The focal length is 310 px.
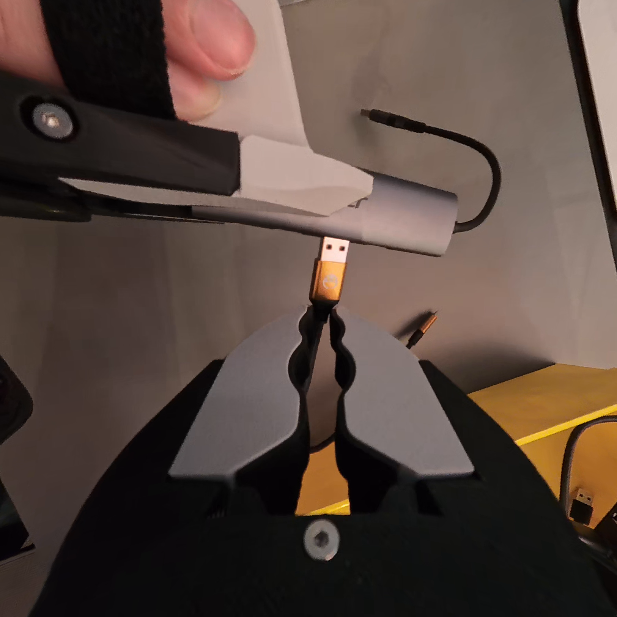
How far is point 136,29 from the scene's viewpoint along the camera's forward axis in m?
0.067

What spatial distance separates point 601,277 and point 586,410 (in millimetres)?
176

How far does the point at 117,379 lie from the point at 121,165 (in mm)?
239

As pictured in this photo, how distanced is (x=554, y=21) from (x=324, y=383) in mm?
379

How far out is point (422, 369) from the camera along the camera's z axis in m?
0.090

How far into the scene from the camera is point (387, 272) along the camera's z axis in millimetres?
270

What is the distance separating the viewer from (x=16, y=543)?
392 millimetres

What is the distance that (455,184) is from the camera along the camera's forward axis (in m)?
0.271

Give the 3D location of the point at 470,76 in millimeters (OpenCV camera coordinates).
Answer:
(144, -200, 269)

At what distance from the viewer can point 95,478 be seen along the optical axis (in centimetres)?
26.0

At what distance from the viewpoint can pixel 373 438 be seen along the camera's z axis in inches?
2.71

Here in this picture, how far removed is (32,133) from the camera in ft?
0.209

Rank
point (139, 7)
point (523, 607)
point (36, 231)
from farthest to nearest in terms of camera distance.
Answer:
1. point (36, 231)
2. point (139, 7)
3. point (523, 607)

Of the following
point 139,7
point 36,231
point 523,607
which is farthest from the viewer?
point 36,231

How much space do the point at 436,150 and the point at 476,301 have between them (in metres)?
0.139

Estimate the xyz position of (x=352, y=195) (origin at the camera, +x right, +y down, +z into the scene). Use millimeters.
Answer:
(17, -40, 113)

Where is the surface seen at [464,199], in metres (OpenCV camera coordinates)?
(0.143, -0.096, 0.272)

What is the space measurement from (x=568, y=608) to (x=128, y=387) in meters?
0.288

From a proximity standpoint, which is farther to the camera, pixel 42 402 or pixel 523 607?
pixel 42 402

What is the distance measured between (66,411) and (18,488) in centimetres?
7.3

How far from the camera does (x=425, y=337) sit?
0.273m

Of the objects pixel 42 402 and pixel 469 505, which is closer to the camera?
pixel 469 505

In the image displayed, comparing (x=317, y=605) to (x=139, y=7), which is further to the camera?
(x=139, y=7)
